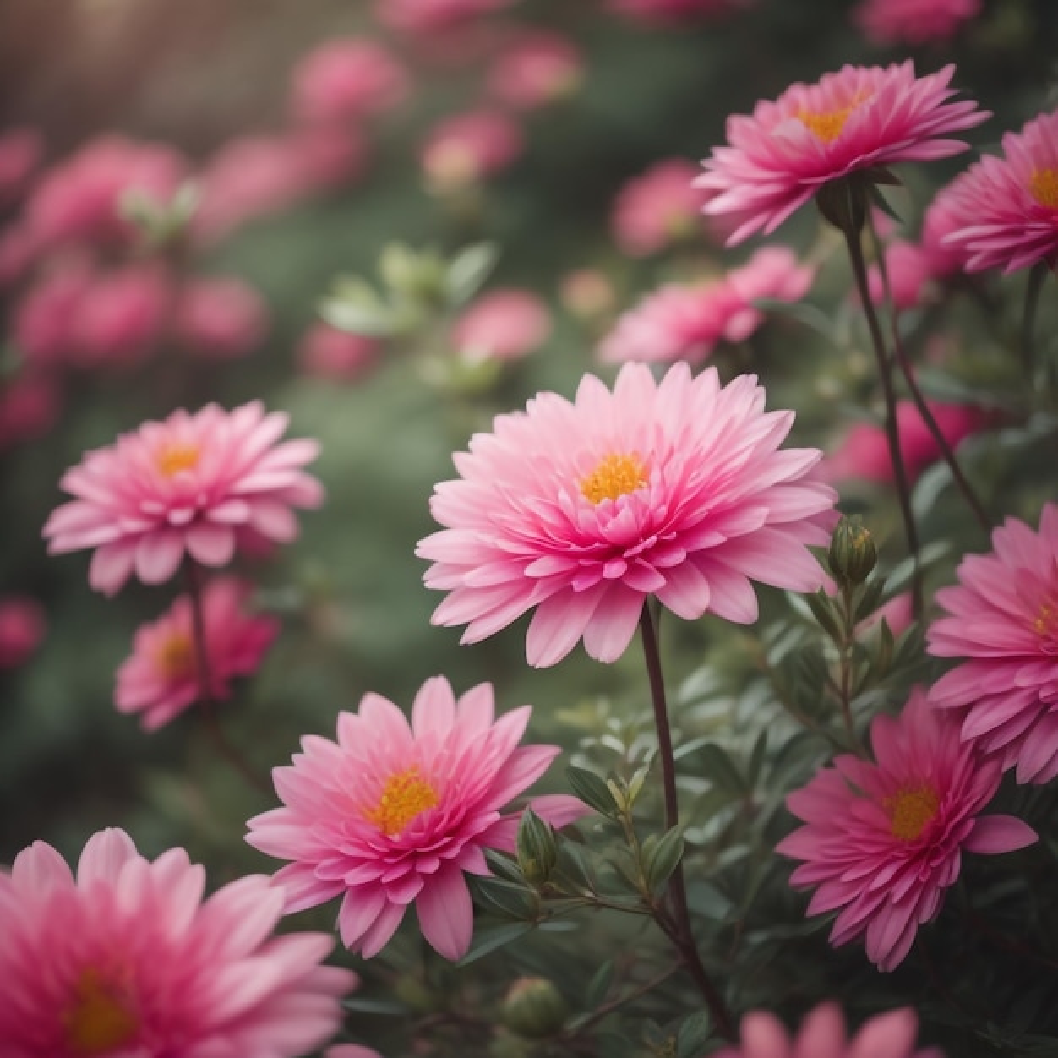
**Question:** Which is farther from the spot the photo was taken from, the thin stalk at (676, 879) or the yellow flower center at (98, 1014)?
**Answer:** That's the thin stalk.

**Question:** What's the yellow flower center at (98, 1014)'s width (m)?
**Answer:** Probably around 0.011 metres.

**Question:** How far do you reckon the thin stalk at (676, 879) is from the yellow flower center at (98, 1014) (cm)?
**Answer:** They're about 9.2 centimetres apart.

